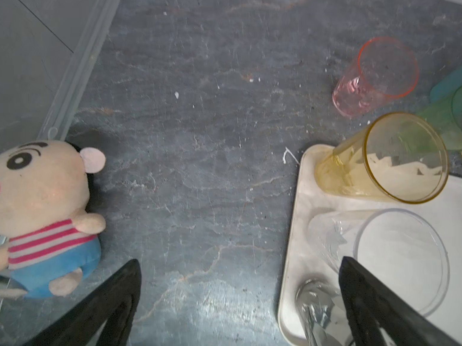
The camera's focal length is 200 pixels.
The gap from the gripper tips to the plush toy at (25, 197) is around 259 millimeters.
Relative to the jaws, the side-to-side position of the tall amber tumbler at (391, 170) is 178 millimeters right.
Measured along the approach axis, the fingertips are short of the tall amber tumbler at (391, 170) by 143 millimeters.
